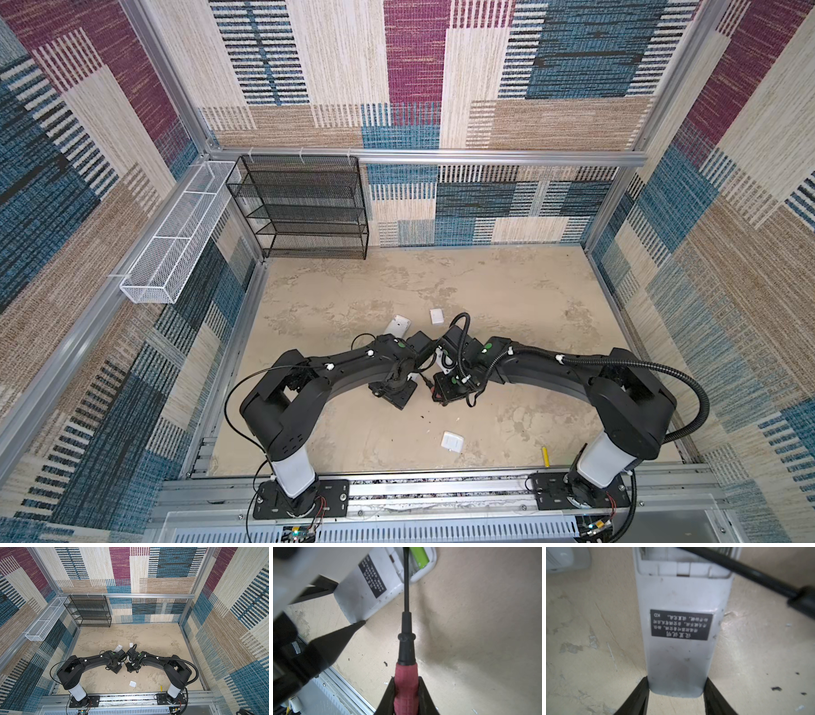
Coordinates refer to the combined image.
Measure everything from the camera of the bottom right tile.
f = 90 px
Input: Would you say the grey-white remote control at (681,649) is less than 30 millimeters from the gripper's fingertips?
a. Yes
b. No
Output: b
